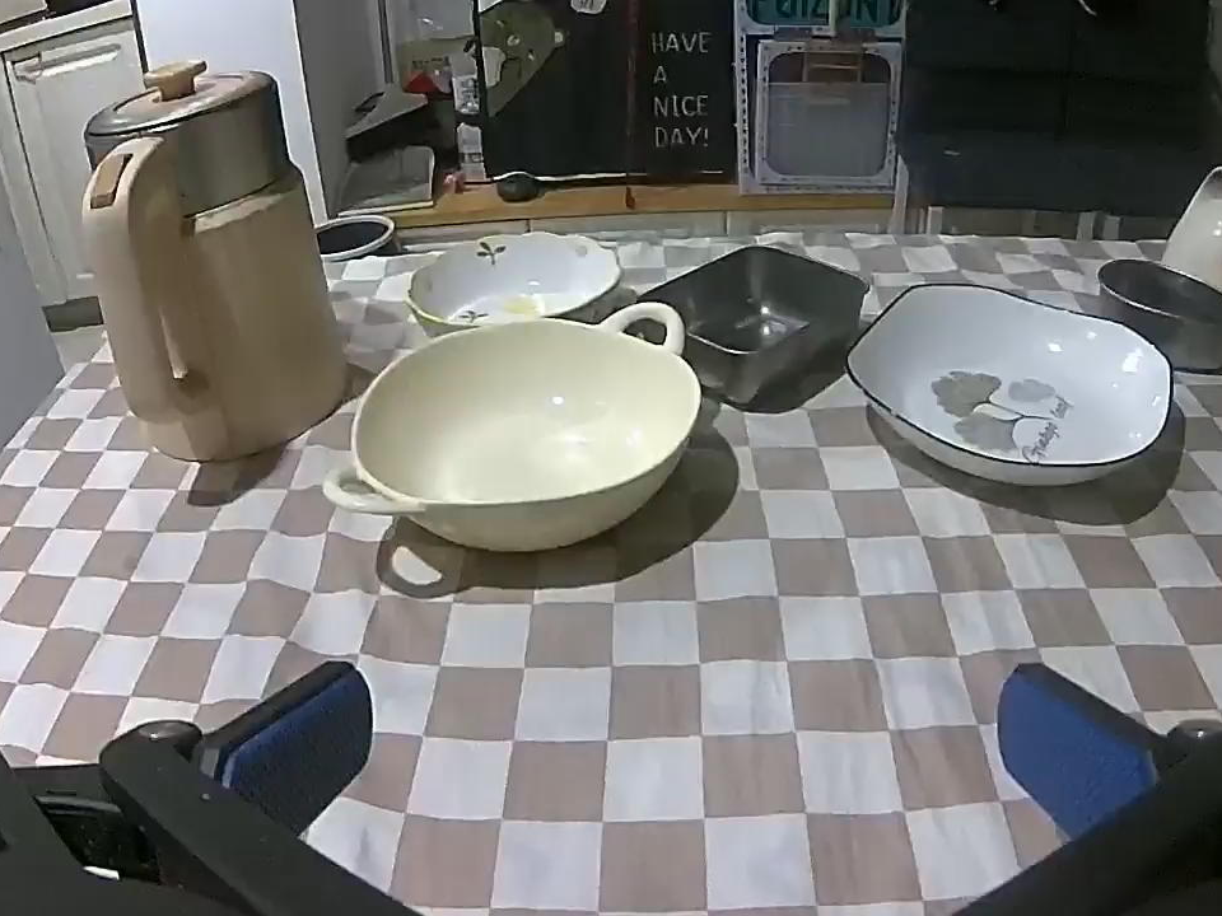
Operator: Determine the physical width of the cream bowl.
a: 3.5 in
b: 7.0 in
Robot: b: 7.0 in
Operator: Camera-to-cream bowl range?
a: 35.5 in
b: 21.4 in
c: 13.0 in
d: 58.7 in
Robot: b: 21.4 in
